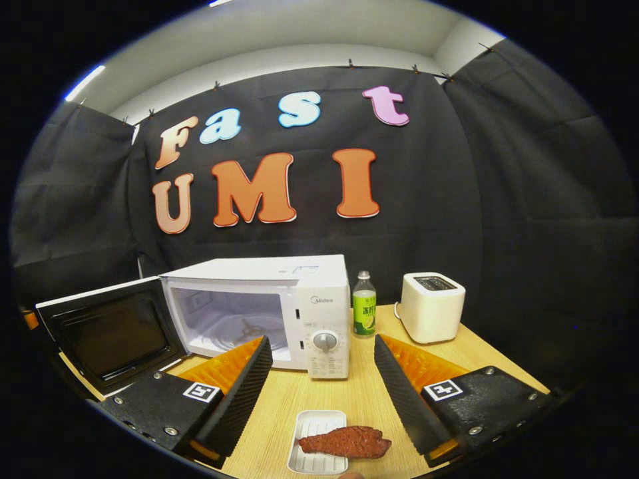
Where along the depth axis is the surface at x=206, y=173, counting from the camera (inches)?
32.9 in
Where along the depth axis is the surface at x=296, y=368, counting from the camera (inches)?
15.1 in
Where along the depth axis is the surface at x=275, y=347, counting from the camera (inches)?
17.3 in
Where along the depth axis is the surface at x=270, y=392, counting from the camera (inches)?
12.1 in
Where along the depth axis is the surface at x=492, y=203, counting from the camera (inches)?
26.6 in
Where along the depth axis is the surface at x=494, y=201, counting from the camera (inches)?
26.0 in
